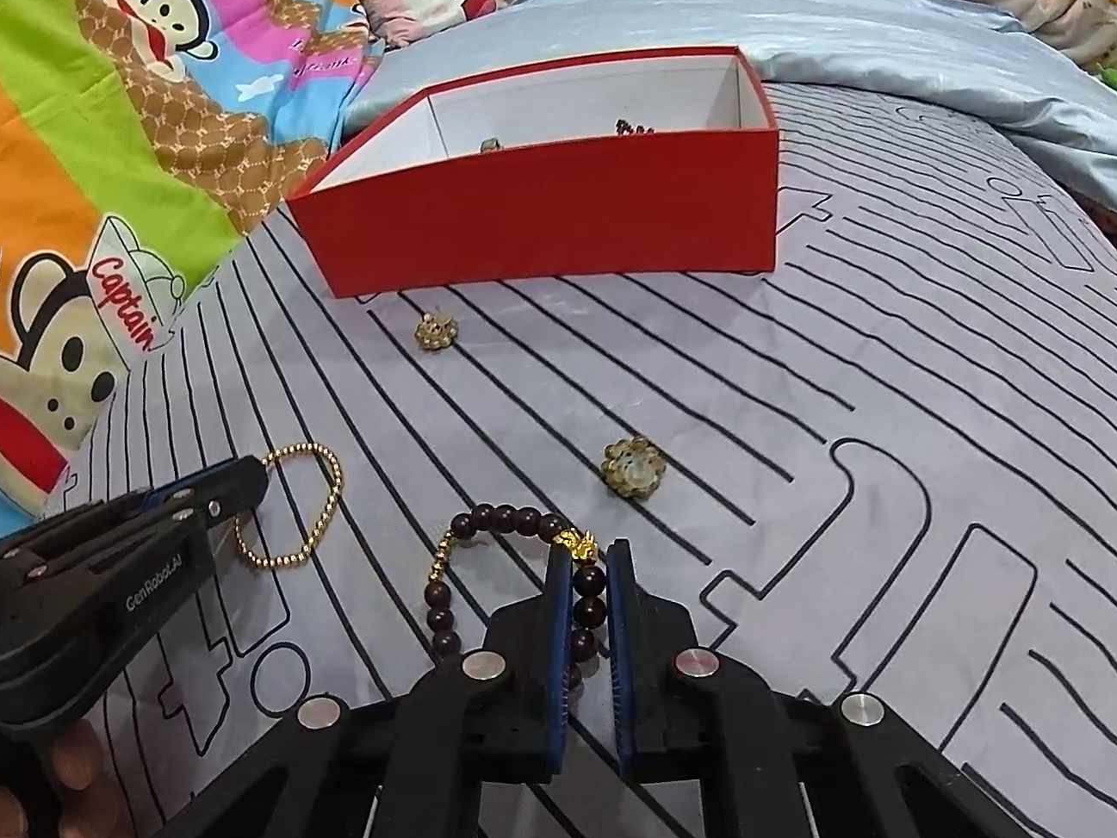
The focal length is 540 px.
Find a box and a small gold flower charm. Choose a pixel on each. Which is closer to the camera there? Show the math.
Box: at (418, 202), depth ≈ 21.0 cm
Small gold flower charm: at (633, 462), depth ≈ 16.0 cm
Depths: 16.0 < 21.0
Closer: small gold flower charm
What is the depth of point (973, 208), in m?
0.23
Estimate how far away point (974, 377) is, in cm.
16.1
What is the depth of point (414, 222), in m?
0.22
